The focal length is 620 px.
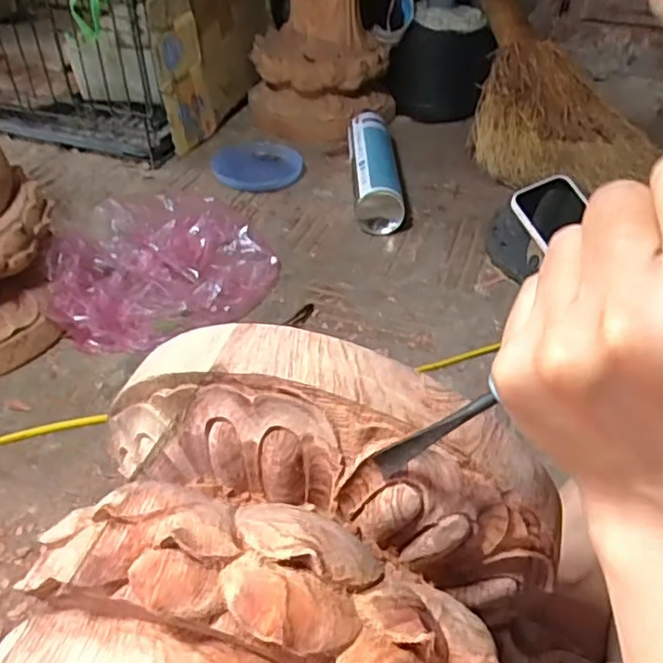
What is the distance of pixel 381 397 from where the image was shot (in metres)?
0.257

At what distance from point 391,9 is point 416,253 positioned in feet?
1.402

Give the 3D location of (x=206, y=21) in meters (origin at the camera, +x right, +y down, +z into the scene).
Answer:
(-0.181, -0.448, 0.895)

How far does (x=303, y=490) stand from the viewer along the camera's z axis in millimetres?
269

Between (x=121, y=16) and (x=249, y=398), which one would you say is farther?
(x=121, y=16)

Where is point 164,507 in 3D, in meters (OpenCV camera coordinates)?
(-0.066, 0.069, 0.245)

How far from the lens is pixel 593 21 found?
1036mm

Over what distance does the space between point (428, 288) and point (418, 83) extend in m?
0.460

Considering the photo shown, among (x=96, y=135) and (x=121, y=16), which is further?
(x=96, y=135)

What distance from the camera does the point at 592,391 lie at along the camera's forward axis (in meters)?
0.157

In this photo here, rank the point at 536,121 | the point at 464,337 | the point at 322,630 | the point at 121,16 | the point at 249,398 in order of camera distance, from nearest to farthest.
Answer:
the point at 322,630 < the point at 249,398 < the point at 464,337 < the point at 121,16 < the point at 536,121

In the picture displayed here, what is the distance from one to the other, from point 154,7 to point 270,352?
0.690m

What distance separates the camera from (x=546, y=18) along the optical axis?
1.049 metres

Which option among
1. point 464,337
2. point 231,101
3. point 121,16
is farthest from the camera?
point 231,101

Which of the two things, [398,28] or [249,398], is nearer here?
[249,398]

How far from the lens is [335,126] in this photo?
98.0cm

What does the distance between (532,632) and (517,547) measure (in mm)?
145

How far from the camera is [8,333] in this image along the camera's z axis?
0.591 metres

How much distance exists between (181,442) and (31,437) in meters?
0.322

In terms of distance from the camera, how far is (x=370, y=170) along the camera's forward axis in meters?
0.790

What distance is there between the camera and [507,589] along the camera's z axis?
0.292 meters

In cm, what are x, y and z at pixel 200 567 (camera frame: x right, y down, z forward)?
(-4.7, 8.4, 22.1)
